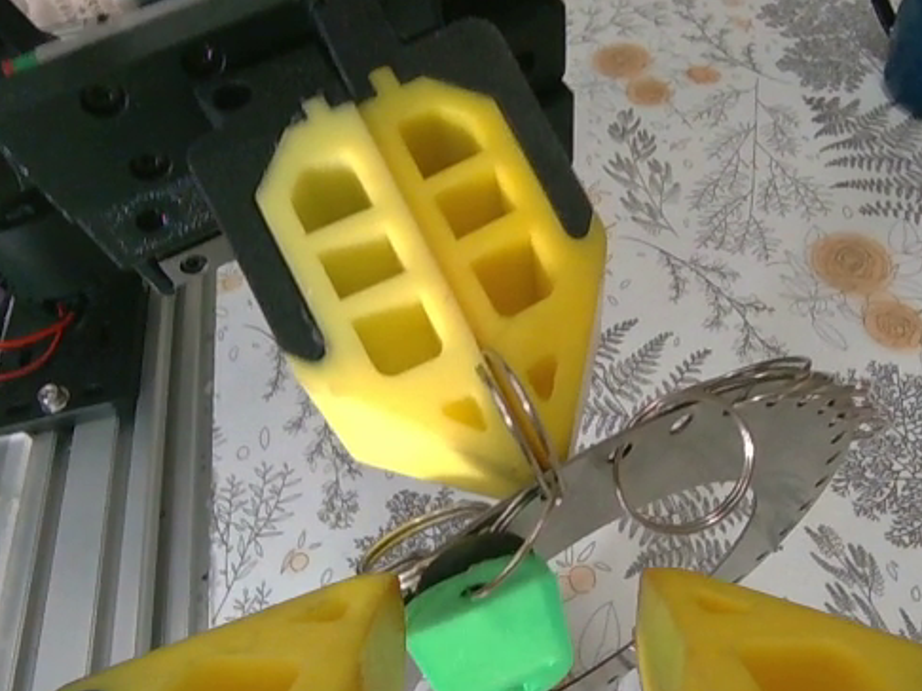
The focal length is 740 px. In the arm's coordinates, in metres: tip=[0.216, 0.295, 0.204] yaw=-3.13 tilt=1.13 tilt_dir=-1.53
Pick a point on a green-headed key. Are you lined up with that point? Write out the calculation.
Green-headed key: at (488, 638)
Going straight down, the gripper lands at: (527, 634)
Error right in the image ≈ -0.006 m
Error up in the image ≈ 0.001 m
Image right, in the arm's axes = (cos(yaw), sin(yaw)) = (cos(-3.13), sin(-3.13)) = (-1.000, -0.012)
Image up, in the arm's axes = (-sin(yaw), cos(yaw)) = (0.012, -1.000)
Move = error right * image right + error up * image up = -0.006 * (-1.000, -0.012) + 0.001 * (0.012, -1.000) = (0.006, -0.001) m
New position = tip + move = (0.216, 0.295) + (0.006, -0.001) = (0.222, 0.294) m
Length of the move = sqrt(0.006^2 + (-0.001)^2) = 0.006 m
Lined up (within 0.02 m)? 0.006 < 0.02, so yes
